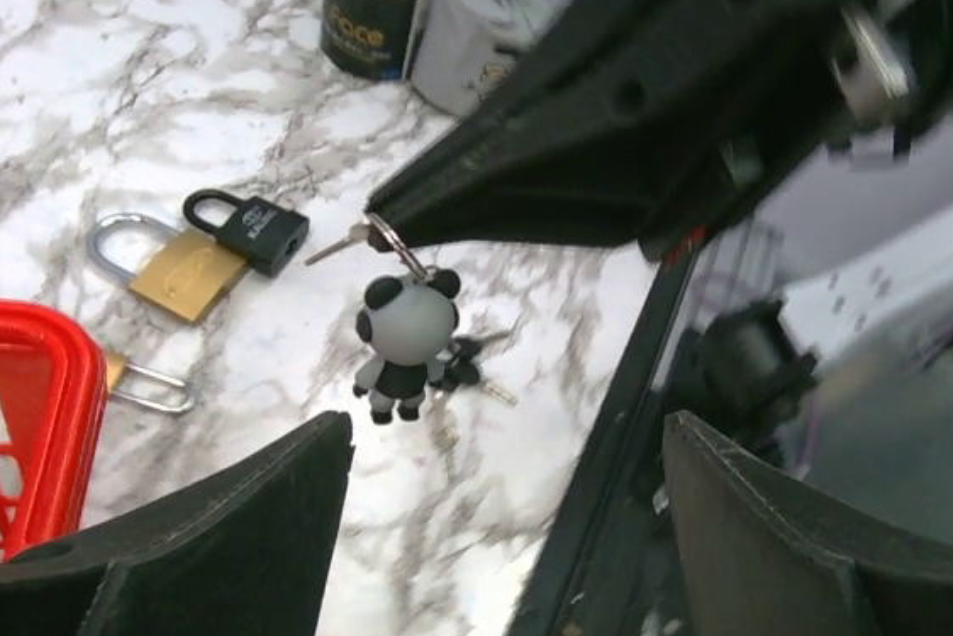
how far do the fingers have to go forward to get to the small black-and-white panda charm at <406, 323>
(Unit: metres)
Around 0.04 m.
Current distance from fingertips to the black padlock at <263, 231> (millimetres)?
Around 419 mm.
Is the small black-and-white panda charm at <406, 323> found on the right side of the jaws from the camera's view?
No.
